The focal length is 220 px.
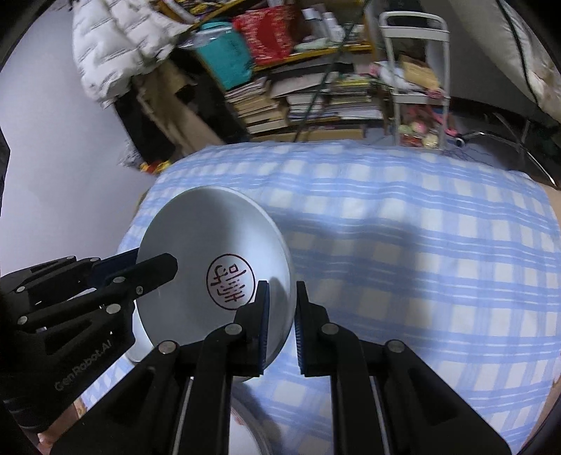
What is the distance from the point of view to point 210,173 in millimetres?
397

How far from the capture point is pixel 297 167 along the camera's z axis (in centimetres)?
31.3

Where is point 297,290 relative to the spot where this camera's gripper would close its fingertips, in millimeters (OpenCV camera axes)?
(7, -8, -27)

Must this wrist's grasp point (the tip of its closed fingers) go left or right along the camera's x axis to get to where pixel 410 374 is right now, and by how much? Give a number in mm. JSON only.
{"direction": "right", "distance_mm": 43}

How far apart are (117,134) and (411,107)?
1.47 meters

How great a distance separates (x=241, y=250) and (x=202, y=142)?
105.9 centimetres

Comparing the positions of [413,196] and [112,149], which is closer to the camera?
[413,196]

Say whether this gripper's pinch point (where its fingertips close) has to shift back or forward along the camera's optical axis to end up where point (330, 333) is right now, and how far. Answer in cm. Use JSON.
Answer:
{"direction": "back", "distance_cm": 5.5}

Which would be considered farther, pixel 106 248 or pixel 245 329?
pixel 106 248

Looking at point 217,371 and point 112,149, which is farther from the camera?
point 112,149

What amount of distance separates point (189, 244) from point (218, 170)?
27.4cm

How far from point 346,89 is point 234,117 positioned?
0.56 meters

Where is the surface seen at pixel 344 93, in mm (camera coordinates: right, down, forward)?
(265, -567, 725)

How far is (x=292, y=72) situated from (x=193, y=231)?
0.91 metres

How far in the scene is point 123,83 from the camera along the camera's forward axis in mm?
501

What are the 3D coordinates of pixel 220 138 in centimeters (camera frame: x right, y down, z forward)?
(-30.6, -48.3, 101.2)

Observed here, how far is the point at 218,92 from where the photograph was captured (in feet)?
2.94

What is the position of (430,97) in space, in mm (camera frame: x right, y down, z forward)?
(457, -411, 440)

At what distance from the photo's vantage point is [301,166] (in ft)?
1.02

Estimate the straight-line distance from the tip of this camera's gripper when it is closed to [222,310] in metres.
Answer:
0.05

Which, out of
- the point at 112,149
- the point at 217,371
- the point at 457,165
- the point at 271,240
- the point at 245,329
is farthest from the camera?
the point at 112,149

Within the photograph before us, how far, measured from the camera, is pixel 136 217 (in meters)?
0.48

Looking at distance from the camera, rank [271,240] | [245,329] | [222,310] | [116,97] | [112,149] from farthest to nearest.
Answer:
[112,149] > [116,97] > [222,310] > [271,240] > [245,329]

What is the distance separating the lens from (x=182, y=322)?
14.1 centimetres

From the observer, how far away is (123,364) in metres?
0.27

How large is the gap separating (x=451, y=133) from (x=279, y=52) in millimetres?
801

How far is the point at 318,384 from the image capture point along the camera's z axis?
6.75 inches
